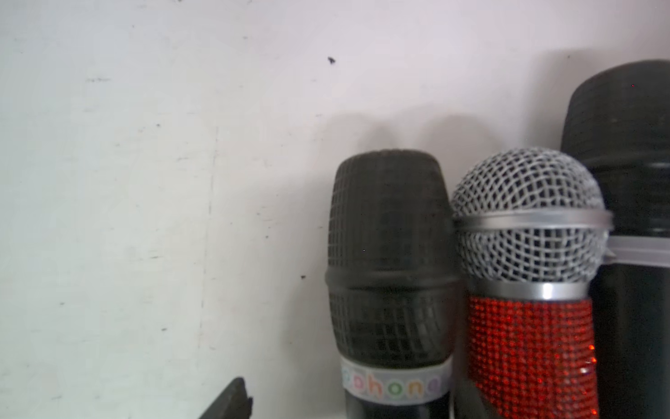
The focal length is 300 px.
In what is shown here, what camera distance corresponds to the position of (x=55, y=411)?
0.11 m

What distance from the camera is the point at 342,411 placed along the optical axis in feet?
0.39

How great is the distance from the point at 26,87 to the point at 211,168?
77mm

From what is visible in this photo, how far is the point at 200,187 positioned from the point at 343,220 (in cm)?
6.6

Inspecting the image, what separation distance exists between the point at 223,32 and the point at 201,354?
12.6cm

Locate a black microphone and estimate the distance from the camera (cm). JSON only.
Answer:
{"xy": [389, 254], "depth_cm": 9.1}

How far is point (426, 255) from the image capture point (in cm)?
9.0

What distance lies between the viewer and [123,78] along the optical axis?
0.432 feet

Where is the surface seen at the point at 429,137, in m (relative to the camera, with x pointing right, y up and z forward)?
(0.043, 0.030, 0.137)

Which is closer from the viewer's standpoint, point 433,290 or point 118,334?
point 433,290

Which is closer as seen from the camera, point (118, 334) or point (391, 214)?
point (391, 214)

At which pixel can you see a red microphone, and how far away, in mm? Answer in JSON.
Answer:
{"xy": [528, 353], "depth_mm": 89}

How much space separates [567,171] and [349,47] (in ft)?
0.33

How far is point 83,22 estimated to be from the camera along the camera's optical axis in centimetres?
13.4

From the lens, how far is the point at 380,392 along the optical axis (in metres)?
0.09

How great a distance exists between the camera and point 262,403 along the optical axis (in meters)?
0.12

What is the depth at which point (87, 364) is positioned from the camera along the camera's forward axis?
114 mm

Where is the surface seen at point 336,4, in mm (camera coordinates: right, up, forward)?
(1, 88, 145)
